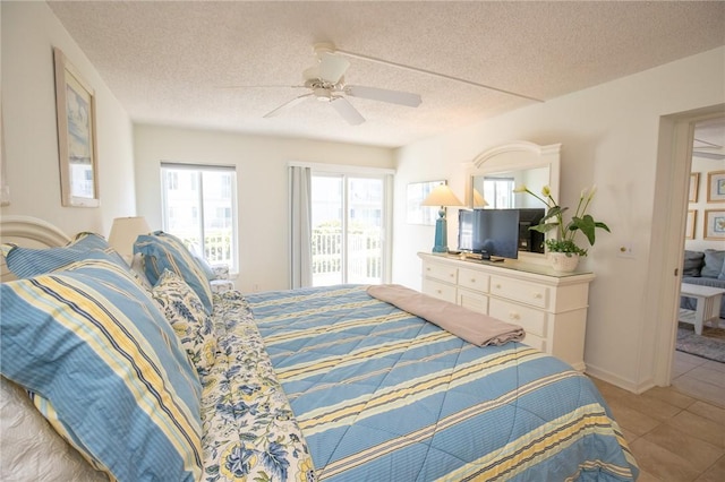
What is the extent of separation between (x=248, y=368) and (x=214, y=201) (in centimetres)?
361

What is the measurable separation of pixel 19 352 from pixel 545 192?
128 inches

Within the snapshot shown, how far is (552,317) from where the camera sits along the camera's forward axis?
8.33 ft

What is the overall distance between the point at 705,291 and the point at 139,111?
633 centimetres

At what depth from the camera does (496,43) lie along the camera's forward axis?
1998 mm

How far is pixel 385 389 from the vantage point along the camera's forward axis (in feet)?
3.72

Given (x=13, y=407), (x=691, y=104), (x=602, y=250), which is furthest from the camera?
(x=602, y=250)

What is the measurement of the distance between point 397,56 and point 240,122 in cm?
229

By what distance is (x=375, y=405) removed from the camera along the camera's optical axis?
105cm

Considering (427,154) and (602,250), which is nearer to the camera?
(602,250)

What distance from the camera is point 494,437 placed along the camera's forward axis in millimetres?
1013

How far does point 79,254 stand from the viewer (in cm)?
112

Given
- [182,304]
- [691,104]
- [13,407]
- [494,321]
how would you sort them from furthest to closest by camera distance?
[691,104]
[494,321]
[182,304]
[13,407]

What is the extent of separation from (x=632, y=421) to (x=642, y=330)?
72cm

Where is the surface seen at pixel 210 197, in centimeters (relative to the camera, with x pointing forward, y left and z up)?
(432, 199, 57)

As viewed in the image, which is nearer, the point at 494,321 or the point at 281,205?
the point at 494,321

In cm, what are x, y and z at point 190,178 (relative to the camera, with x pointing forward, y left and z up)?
(421, 218, 80)

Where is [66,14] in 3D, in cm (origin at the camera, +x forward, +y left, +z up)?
(173, 155, 119)

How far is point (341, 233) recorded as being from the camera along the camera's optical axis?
16.9ft

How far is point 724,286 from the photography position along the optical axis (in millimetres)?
4012

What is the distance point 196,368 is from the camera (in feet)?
3.87

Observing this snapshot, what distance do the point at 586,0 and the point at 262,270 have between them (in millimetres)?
4176

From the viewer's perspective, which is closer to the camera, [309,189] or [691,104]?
[691,104]
